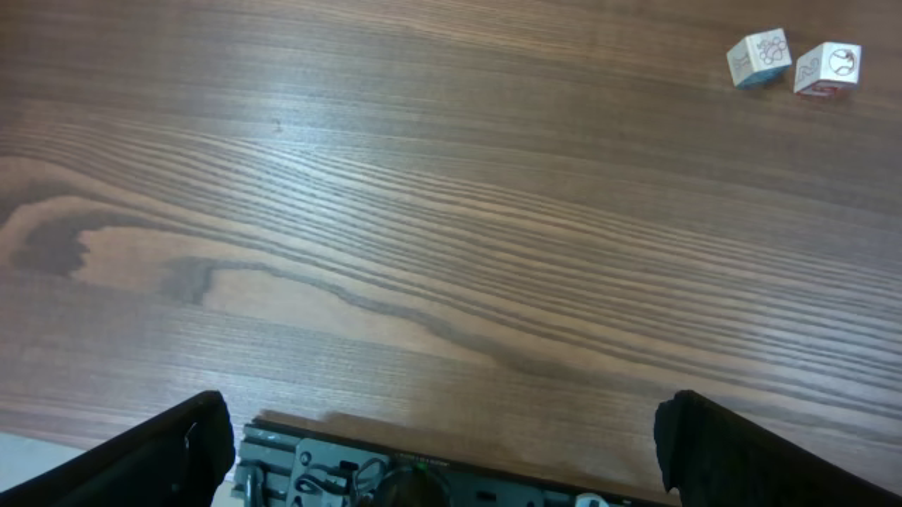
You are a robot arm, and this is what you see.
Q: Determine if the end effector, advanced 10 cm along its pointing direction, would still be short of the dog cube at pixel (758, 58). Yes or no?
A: yes
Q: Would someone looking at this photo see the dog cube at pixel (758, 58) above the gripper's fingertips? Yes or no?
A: yes
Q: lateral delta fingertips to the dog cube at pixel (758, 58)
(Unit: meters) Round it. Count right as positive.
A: 0.24
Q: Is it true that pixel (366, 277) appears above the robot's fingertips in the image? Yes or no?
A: yes
